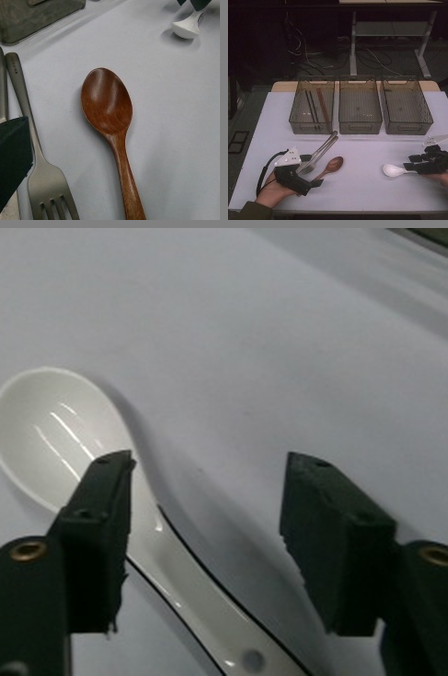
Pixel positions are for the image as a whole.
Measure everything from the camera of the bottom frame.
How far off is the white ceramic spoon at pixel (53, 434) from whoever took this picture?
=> Roughly 140 mm.
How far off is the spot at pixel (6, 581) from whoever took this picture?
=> Roughly 55 mm.
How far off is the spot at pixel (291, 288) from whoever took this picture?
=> Roughly 162 mm.
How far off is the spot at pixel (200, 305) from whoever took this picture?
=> Roughly 164 mm.
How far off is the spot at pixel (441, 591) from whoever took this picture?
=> Roughly 61 mm.
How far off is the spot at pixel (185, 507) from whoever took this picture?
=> Roughly 133 mm.
